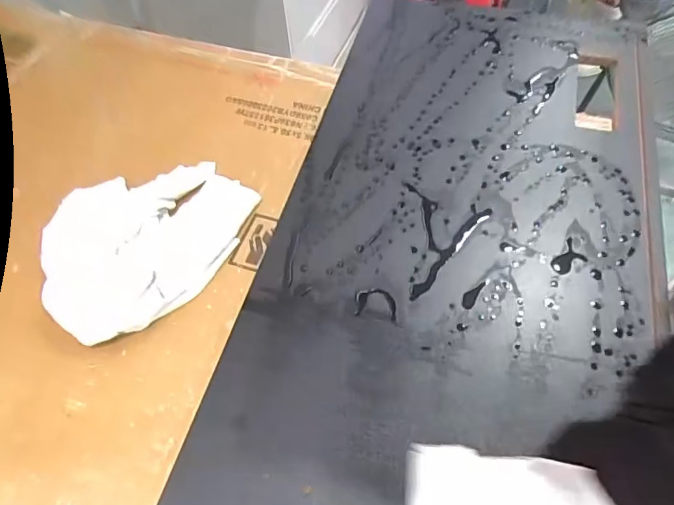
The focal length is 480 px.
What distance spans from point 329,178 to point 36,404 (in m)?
0.34

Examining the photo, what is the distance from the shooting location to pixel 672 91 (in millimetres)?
1364

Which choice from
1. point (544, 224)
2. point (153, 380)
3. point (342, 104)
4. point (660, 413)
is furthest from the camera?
point (342, 104)

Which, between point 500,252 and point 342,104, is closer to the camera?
point 500,252

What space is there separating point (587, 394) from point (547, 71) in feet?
1.30

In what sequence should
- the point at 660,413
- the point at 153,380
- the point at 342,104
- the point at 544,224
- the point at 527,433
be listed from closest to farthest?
the point at 660,413, the point at 527,433, the point at 153,380, the point at 544,224, the point at 342,104

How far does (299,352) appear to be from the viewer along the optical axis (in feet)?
1.32

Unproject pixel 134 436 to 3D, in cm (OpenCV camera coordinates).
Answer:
(-16.5, 14.9, 38.9)

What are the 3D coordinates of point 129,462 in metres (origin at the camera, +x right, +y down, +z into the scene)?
(-0.163, 0.165, 0.377)

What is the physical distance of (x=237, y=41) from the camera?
1.43 m

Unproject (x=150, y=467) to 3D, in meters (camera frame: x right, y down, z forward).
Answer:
(-0.146, 0.168, 0.375)

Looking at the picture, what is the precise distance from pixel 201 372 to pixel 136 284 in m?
0.10

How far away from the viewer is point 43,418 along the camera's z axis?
15.64 inches

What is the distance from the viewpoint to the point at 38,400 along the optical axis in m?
0.41

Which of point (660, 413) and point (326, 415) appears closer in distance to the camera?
point (660, 413)

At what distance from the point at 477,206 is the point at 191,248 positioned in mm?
286

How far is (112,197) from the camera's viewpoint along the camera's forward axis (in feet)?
1.63

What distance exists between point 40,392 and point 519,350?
1.338 ft

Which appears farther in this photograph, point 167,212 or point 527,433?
point 167,212

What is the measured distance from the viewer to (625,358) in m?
0.39

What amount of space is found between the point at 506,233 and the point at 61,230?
431 millimetres

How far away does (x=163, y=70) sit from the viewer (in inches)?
24.67

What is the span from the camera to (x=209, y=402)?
38.0cm
